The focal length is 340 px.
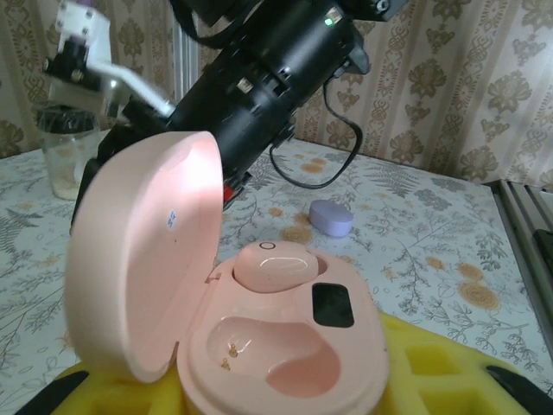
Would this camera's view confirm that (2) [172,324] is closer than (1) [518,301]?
Yes

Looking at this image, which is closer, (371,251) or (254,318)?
(254,318)

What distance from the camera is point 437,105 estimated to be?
2.110 ft

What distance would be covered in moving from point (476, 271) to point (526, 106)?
0.390 m

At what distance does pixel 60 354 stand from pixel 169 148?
251 mm

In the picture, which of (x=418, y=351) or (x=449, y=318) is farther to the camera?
(x=449, y=318)

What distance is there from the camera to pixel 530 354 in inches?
11.21

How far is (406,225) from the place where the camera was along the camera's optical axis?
45.6 cm

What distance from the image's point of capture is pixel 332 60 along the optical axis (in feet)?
0.612

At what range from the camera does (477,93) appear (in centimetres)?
61.0

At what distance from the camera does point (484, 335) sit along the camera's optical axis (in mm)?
298

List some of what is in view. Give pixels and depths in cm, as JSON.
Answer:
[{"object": "open charging case", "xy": [294, 367], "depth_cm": 6.3}]

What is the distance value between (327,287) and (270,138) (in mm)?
132

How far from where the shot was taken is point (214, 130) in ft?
0.589

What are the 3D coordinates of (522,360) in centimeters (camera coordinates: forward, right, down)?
(27.8, 20.3, 12.8)

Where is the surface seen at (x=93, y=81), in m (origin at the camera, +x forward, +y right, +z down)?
(0.186, -0.104, -0.071)

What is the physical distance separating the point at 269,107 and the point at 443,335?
25.0 centimetres

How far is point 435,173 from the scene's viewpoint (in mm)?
699
